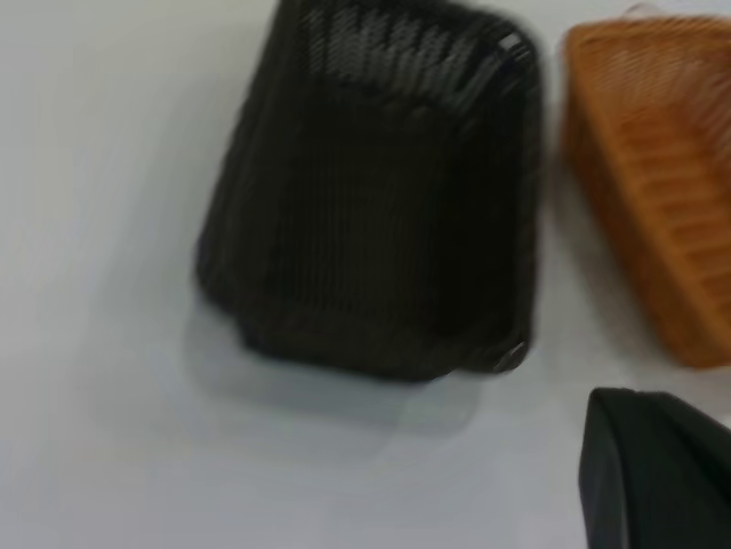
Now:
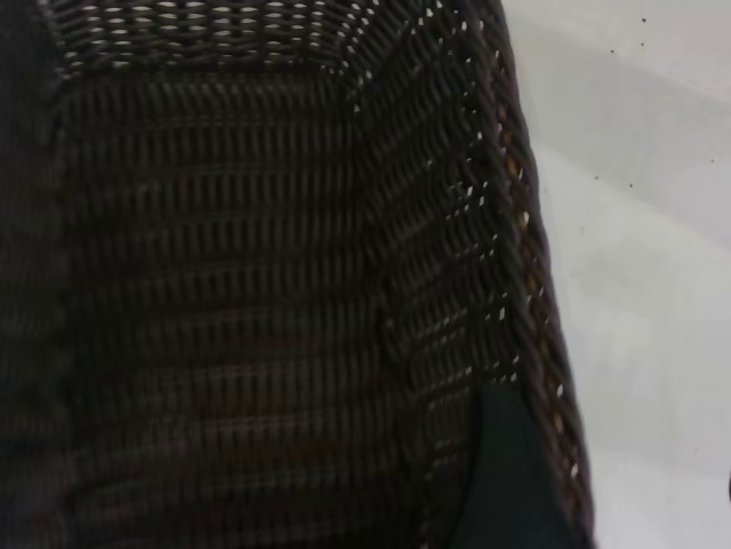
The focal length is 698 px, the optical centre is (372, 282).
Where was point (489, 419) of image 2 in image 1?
on the gripper
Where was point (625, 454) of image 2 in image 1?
[571, 353]
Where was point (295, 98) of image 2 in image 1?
[392, 133]
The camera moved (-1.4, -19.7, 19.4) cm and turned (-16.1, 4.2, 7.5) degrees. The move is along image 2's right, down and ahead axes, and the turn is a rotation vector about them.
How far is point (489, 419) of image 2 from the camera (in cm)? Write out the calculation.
Same point in image 1: it moves with the camera, so can't triangulate
Depth: about 11.4 cm
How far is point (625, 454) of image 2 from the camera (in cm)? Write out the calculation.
Same point in image 1: (571, 353)
Lens distortion: small
With the camera's turn undone = (571, 353) rotated by (16.1, -4.2, -7.5) degrees = (514, 133)
Shift in y = 133 - 454 = -321 px
Pixels from centre = 133 - 282 = -149 px
Depth = (focal length * move down - pixels from centre * move ahead) / shift = (698 * (-19.7) - (-149) * 19.4) / (-321) = (-13750.6 - (-2890.6)) / (-321) = -10860 / (-321) = 33.8 cm
